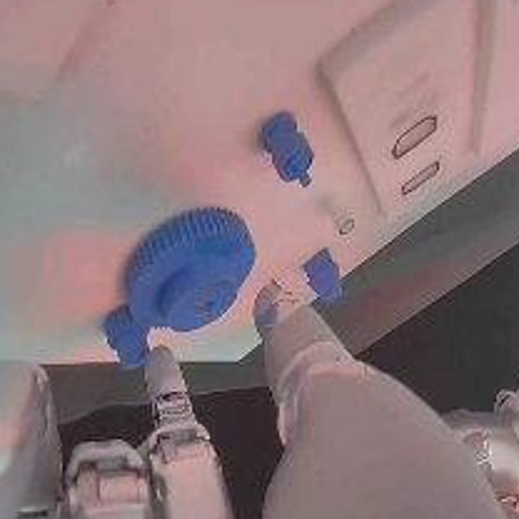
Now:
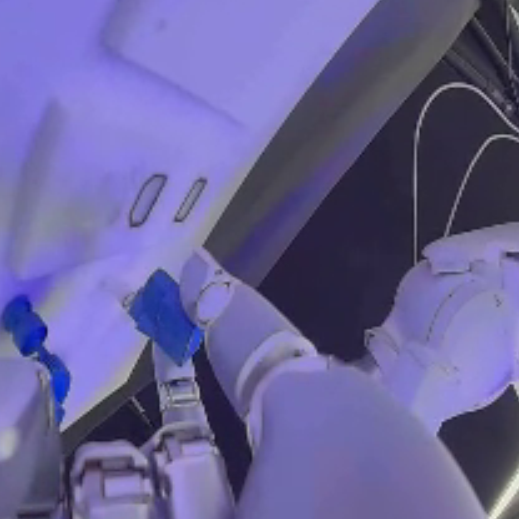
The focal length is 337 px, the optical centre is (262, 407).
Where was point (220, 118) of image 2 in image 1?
[471, 122]
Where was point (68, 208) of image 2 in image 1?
[389, 73]
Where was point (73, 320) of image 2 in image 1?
[282, 219]
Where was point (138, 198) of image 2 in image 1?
[410, 131]
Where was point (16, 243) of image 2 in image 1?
[347, 53]
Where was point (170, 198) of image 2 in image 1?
[415, 162]
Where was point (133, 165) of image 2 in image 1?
[429, 95]
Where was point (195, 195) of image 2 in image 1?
[421, 181]
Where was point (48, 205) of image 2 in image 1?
[388, 50]
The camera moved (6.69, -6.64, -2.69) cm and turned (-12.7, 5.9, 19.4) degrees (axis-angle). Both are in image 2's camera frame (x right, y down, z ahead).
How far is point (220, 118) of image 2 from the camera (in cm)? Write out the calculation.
Match in image 1: (471, 122)
Lens distortion: too large to triangulate
Depth by eye ≈ 13.6 cm
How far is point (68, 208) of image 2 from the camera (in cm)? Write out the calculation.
Match in image 1: (389, 73)
Lens distortion: too large to triangulate
Depth by eye ≈ 9.8 cm
